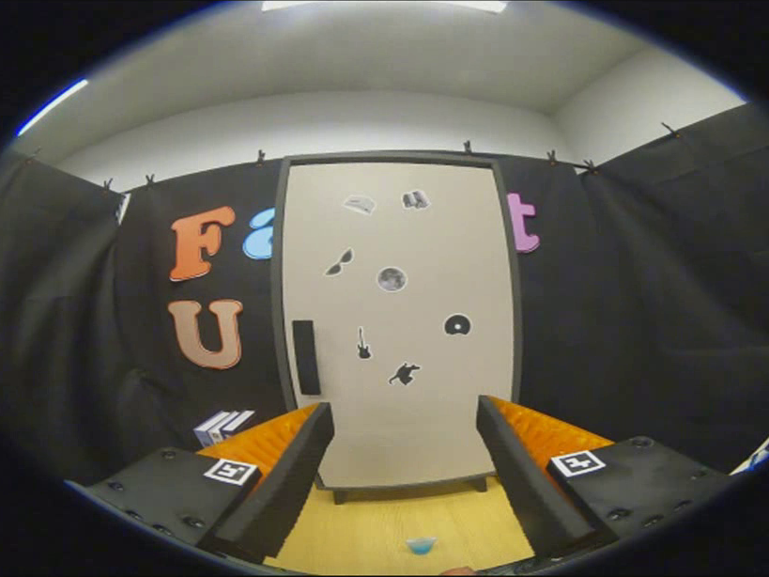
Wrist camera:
The tall white cabinet is roughly 13.3 in across.
The wooden table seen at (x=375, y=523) is at a depth of 21.1 in.
The black vertical handle is at a depth of 18.0 in.
The range from the camera to the tall white cabinet is 19.3 in.
